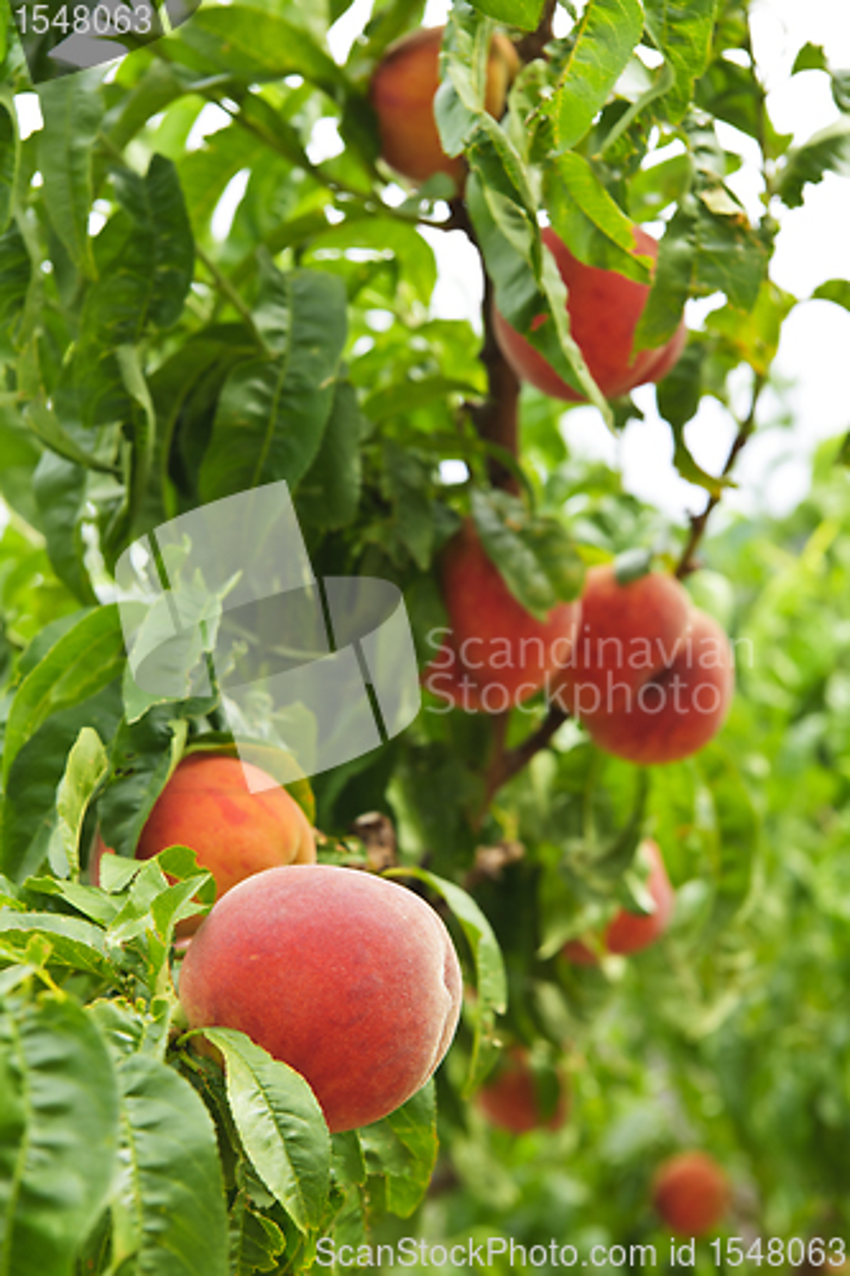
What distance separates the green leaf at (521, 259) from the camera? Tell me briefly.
23 in.
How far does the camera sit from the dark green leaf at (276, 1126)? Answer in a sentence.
The camera is 18 in from the dark green leaf at (276, 1126).
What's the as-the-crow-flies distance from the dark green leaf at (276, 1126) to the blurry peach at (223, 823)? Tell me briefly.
Roughly 5 in in a straight line.
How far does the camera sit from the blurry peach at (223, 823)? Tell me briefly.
Close to 22 in.
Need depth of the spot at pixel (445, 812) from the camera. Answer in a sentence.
It's 29 in away.
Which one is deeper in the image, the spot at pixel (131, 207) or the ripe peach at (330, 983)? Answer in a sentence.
That would be the spot at pixel (131, 207).
